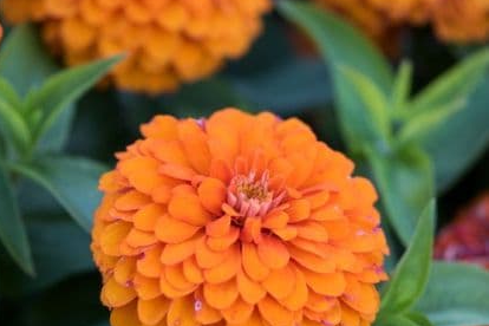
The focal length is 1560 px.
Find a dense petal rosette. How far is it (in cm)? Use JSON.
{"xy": [238, 247], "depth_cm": 38.9}
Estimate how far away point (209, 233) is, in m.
0.384
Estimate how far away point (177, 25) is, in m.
0.491
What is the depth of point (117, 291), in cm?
38.8
